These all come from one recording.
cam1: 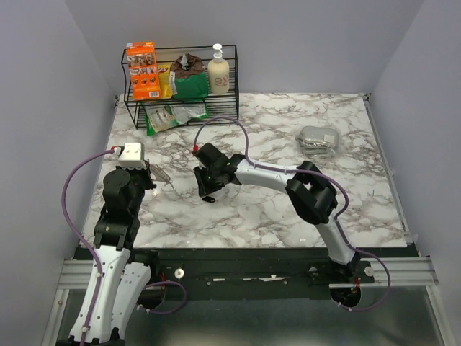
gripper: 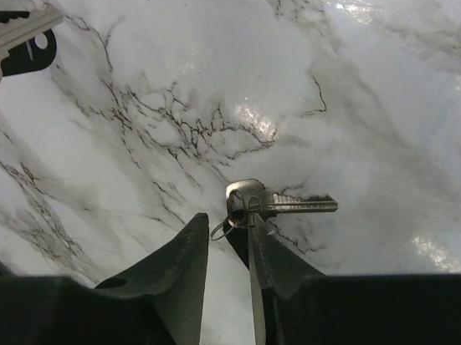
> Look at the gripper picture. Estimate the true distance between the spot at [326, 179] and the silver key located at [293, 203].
Around 20 mm
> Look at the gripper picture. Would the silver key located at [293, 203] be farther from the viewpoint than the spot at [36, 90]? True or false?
False
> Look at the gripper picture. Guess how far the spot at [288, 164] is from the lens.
Around 147 mm
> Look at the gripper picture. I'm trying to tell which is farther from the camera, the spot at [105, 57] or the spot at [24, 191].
The spot at [24, 191]
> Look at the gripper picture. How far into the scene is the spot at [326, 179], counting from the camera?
Around 143 mm
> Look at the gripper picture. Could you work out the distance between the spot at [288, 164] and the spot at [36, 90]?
Around 151 mm
